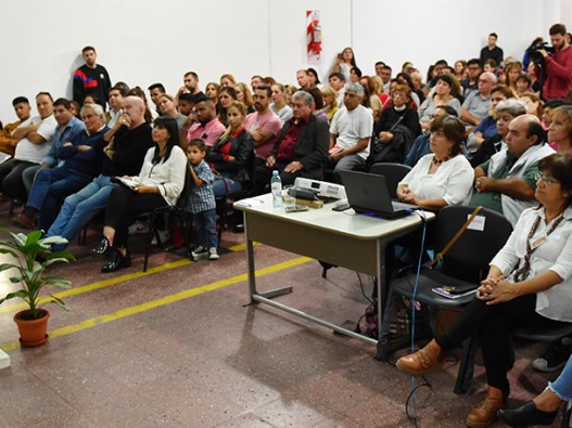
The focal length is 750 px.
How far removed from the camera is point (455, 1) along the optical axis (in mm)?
13962

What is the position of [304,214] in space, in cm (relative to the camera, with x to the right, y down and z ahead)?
(10, 0, 419)

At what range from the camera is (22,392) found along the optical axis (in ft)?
11.9

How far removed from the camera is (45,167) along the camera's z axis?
6856 millimetres

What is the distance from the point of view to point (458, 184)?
423cm

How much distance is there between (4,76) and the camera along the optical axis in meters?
8.78

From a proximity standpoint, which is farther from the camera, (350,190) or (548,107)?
(548,107)

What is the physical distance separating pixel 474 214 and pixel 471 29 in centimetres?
1160

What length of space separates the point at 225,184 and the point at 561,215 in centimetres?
334

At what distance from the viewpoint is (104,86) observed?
31.0 ft

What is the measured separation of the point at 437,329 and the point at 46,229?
12.6ft

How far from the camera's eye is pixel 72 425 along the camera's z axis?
3.28 meters

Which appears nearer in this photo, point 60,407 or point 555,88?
point 60,407

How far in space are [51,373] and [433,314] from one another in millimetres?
2045

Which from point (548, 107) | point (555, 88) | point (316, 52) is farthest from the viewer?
point (316, 52)

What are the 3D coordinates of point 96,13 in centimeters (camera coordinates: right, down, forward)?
(-237, -251, 940)

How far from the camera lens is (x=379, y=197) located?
3922mm

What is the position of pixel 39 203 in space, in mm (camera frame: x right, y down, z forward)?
(-2163, -95, 6605)

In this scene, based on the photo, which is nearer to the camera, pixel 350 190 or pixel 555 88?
pixel 350 190

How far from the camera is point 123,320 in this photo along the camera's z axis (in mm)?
4512

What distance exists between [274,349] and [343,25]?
9035mm

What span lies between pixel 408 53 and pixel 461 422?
35.7ft

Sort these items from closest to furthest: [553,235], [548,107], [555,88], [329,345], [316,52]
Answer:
[553,235] → [329,345] → [548,107] → [555,88] → [316,52]
